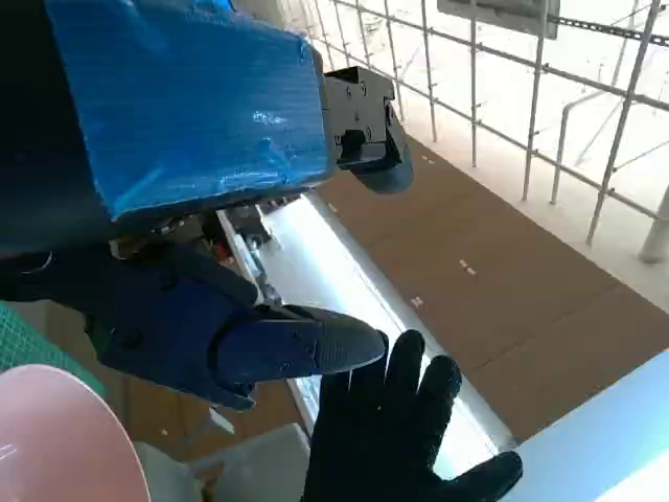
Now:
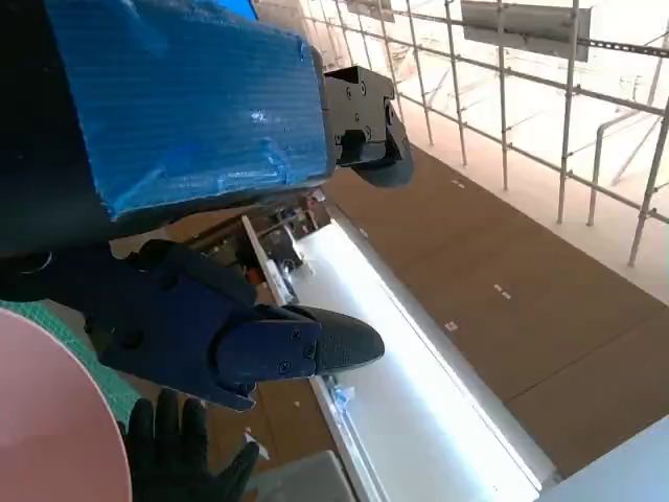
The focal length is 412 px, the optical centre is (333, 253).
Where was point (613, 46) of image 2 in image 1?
[581, 25]
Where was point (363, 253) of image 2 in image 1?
[332, 228]
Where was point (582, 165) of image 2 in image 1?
[548, 144]
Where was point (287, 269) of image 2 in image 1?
[255, 244]
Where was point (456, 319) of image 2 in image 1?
[422, 294]
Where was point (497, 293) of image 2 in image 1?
[462, 269]
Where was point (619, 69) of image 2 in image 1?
[585, 49]
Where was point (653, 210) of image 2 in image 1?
[612, 190]
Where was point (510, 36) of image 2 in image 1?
[483, 10]
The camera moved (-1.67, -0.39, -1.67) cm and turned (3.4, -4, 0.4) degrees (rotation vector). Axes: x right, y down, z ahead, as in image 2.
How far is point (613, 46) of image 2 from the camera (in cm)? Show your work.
In image 1: (581, 25)
Lens distortion: small
Corrected for the turn = (581, 25) rotated by (-3.4, 4, -0.4) degrees = (612, 45)
Disparity in x = 612 − 613 = -1 px, too small to triangulate
Depth by eye ≈ 222.8 cm
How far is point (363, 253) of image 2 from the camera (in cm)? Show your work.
In image 1: (332, 228)
Lens distortion: small
Corrected for the turn = (332, 228) rotated by (-3.4, 4, -0.4) degrees = (361, 252)
Disparity in x = 361 − 363 = -2 px, too small to triangulate
Depth by eye ≈ 275.7 cm
